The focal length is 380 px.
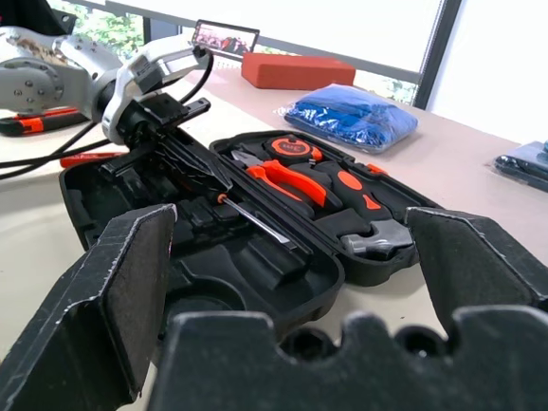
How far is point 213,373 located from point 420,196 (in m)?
0.375

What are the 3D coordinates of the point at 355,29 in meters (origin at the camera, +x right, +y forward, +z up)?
(0.213, 0.983, 0.461)

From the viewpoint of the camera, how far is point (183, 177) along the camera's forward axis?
324mm

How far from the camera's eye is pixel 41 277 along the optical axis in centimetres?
26.1

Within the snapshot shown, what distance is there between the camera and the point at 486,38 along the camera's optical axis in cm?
80.2

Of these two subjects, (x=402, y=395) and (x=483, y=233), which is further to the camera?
(x=483, y=233)

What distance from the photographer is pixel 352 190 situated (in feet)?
1.205

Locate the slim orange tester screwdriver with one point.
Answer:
(85, 157)

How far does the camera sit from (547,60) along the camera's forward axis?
0.736m

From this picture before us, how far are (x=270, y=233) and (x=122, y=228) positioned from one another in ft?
0.722

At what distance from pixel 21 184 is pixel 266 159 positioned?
24.8 centimetres

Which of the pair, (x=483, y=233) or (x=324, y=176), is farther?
(x=324, y=176)

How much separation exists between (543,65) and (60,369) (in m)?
0.939

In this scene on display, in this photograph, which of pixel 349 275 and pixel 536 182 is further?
pixel 536 182

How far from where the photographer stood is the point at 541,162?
526mm

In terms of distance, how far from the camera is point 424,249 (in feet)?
0.308

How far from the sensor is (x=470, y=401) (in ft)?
0.132

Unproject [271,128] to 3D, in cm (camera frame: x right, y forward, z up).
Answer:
(-0.4, 60.2, 12.3)
